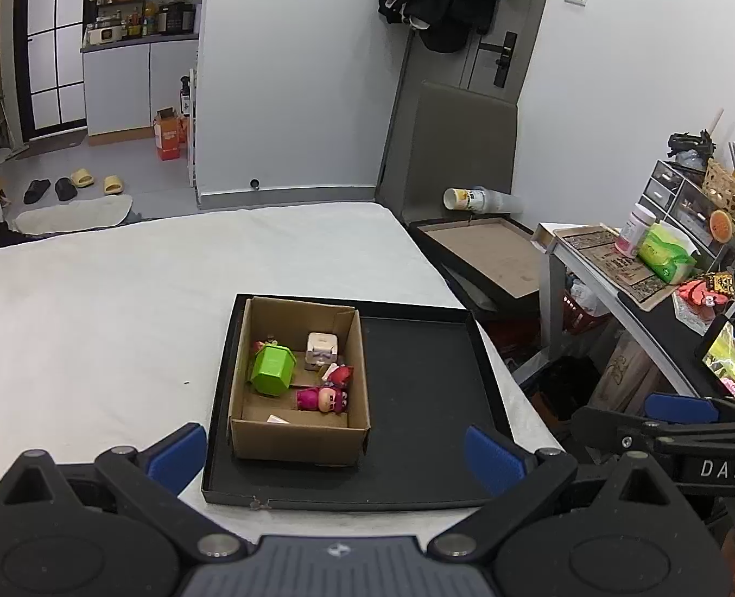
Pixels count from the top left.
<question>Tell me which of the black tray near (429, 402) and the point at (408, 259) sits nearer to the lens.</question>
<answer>The black tray near (429, 402)</answer>
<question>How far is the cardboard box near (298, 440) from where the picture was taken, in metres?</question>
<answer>0.421 metres</answer>
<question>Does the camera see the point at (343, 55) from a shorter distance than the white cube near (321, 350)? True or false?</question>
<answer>False</answer>
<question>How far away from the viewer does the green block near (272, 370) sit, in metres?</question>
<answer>0.502 metres</answer>
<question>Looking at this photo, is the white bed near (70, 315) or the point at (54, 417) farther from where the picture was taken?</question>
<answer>The white bed near (70, 315)</answer>
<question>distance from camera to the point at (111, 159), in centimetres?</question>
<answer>211.2 centimetres</answer>
